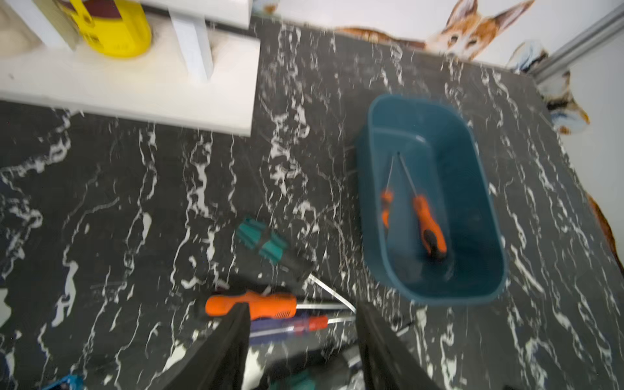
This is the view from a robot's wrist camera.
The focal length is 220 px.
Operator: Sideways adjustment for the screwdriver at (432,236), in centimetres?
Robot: Right: 17.2 cm
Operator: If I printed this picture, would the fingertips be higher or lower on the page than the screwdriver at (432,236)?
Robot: Lower
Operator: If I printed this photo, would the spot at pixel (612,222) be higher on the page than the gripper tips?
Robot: Yep
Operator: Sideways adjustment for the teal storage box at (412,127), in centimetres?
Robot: Right: 17.6 cm
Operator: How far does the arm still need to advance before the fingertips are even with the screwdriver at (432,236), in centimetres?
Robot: 17.5 cm
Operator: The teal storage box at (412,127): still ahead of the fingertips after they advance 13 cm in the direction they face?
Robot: Yep
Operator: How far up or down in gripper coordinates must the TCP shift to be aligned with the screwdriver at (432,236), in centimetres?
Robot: Down: 9.7 cm
